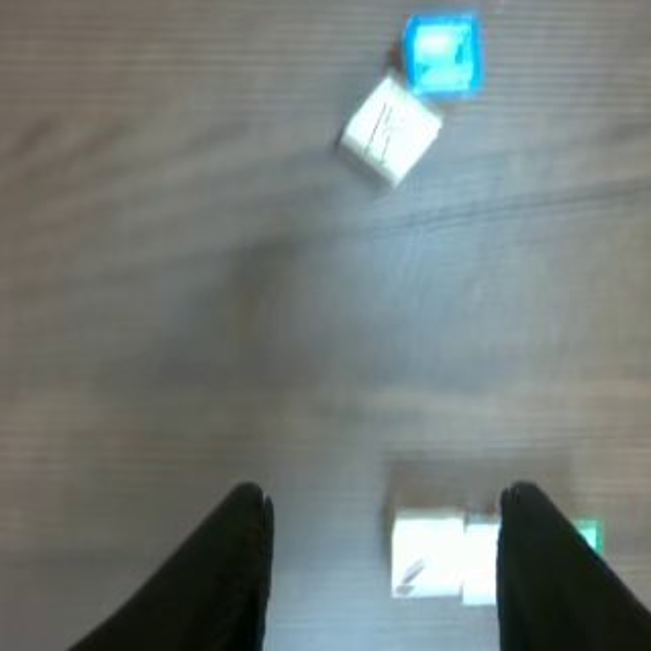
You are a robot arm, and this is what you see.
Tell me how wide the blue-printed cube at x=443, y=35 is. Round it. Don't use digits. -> Three centimetres
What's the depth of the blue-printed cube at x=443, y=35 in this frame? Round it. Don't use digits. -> Twenty-seven centimetres
